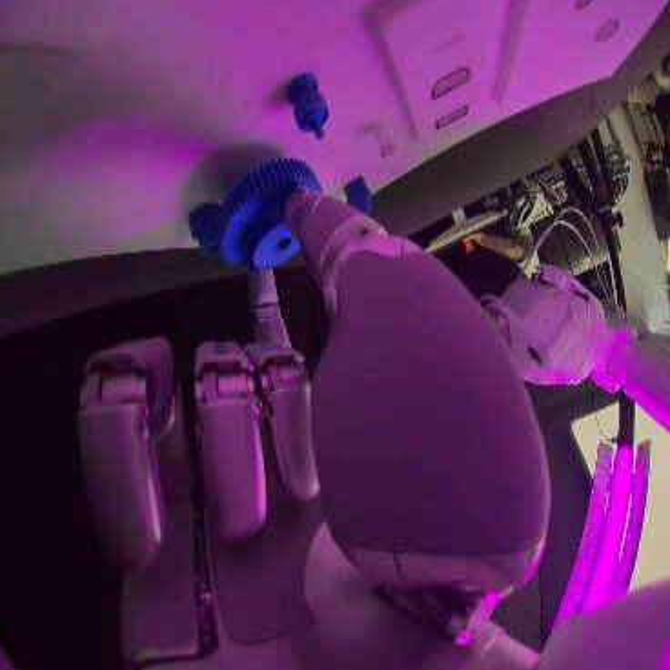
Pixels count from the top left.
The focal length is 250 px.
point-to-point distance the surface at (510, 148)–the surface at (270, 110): 12.5 inches
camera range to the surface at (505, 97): 4.5 inches
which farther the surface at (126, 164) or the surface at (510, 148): The surface at (510, 148)
